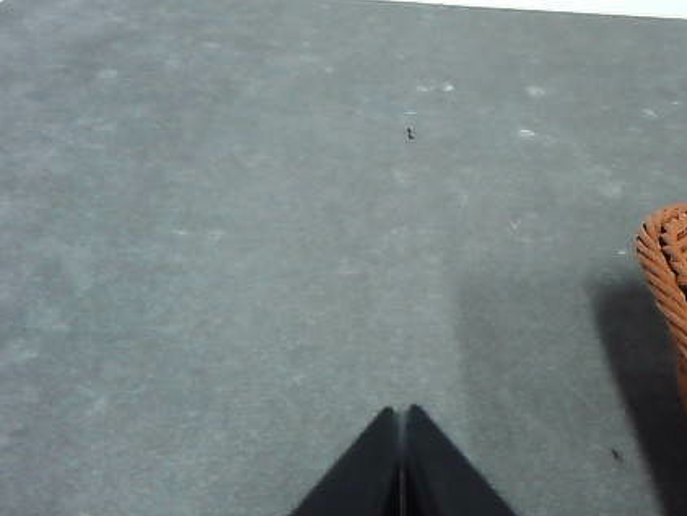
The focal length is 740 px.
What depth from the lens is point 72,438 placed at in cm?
27.4

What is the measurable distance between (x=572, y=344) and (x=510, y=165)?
0.541 ft

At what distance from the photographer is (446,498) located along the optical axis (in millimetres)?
93

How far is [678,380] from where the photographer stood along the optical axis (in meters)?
0.285

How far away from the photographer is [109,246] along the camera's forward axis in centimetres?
37.0

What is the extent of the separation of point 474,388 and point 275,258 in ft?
0.405

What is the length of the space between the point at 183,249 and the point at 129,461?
128 millimetres

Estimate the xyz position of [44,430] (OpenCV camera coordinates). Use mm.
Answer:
(-106, 61, 277)

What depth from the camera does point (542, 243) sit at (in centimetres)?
38.1

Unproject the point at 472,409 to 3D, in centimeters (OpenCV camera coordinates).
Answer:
(5.0, 5.9, 28.6)

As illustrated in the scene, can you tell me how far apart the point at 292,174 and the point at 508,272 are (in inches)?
5.70

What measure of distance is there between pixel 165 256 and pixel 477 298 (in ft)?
0.494

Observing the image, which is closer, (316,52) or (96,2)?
(316,52)

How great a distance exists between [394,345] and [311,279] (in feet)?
0.196

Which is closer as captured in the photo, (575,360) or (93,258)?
(575,360)

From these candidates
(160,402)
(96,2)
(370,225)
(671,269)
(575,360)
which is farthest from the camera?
(96,2)

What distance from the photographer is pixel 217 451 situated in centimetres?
26.9

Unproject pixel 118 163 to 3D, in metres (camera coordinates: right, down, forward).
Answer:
(-0.128, -0.054, 0.437)

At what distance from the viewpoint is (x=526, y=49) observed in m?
0.626

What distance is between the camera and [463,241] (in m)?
0.381

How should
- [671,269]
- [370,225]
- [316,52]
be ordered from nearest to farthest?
[671,269], [370,225], [316,52]

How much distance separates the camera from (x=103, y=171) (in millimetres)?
429

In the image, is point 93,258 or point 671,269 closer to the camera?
point 671,269
